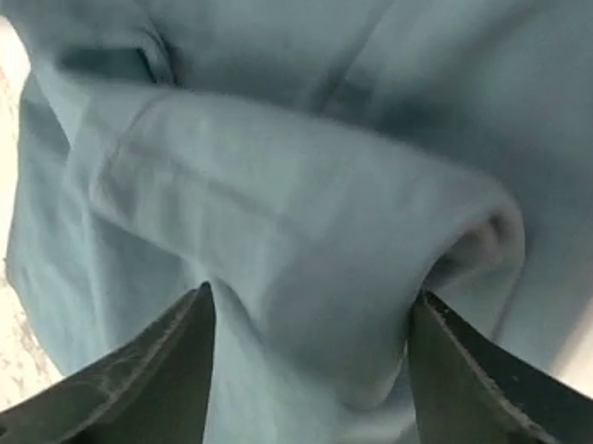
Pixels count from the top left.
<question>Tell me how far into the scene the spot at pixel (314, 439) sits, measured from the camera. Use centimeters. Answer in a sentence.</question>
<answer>From the viewpoint of this photo, the spot at pixel (314, 439) is 17.0 cm away.</answer>
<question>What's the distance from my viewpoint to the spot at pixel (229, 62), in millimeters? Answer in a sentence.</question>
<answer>The spot at pixel (229, 62) sits 235 mm from the camera.</answer>
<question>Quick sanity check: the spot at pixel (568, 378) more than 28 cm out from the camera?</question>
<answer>Nope</answer>
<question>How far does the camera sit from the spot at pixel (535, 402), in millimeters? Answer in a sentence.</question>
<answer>The range from the camera to the spot at pixel (535, 402) is 83 mm.</answer>
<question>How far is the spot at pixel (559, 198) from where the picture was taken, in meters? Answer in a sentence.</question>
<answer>The spot at pixel (559, 198) lies at roughly 0.165 m from the camera.</answer>
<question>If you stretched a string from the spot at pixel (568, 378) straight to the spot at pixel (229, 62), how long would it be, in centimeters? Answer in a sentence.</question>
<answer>From the spot at pixel (568, 378) to the spot at pixel (229, 62) it is 15.0 cm.</answer>
